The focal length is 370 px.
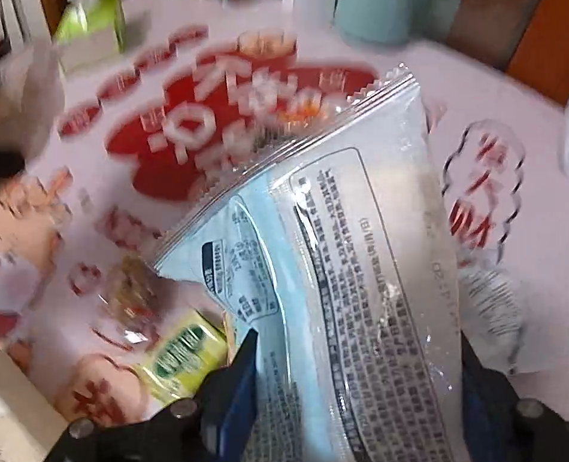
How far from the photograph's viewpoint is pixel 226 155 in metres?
0.343

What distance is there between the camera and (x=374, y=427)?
8.2 cm

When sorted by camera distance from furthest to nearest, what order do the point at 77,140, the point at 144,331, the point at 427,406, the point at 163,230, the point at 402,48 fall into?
the point at 402,48
the point at 77,140
the point at 163,230
the point at 144,331
the point at 427,406

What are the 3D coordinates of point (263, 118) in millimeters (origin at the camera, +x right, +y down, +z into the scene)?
(-24, -116, 370)

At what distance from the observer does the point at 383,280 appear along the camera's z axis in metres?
0.093

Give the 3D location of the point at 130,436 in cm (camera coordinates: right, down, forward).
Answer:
(-4.0, 4.8, 7.3)

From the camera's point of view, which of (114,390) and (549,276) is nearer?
(114,390)

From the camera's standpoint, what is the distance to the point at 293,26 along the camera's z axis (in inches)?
19.18

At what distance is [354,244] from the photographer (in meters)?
0.099

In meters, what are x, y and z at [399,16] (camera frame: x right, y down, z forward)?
(0.139, -0.290, 0.412)

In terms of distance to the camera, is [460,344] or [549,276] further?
[549,276]

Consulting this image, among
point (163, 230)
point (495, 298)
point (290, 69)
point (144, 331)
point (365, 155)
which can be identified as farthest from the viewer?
point (290, 69)

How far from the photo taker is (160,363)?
22.5cm

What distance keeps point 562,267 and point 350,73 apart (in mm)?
328

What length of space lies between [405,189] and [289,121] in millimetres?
292

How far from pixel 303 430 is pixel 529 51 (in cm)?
57.2

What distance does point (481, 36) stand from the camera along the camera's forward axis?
45.8cm

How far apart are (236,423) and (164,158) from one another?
12.06 inches

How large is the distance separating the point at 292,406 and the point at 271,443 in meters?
0.014

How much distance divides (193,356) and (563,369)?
0.292 meters

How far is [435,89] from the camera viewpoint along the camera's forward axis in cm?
40.9

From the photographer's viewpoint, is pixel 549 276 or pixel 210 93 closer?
pixel 549 276

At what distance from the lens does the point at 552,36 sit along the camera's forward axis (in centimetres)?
36.3
